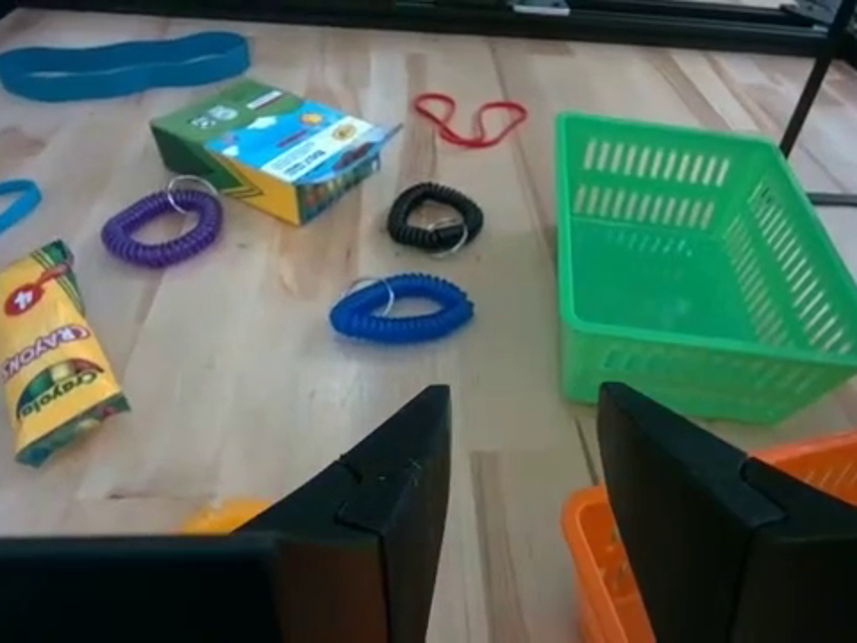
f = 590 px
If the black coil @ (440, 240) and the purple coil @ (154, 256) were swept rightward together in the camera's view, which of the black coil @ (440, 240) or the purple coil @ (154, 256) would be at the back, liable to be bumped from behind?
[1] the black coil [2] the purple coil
2

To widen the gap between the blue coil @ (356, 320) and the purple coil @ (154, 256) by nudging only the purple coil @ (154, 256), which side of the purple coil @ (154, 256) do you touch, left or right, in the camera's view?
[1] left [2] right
2

